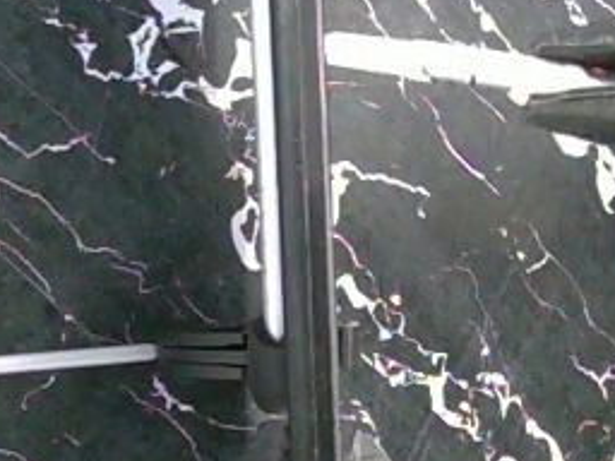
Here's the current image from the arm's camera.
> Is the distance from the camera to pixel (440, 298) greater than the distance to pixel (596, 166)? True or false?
False.
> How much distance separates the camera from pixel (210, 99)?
0.331 metres.
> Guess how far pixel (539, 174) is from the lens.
0.432 metres.
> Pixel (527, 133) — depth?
0.429 metres.
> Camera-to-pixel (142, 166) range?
0.313 metres.
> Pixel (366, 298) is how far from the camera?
0.365 metres.
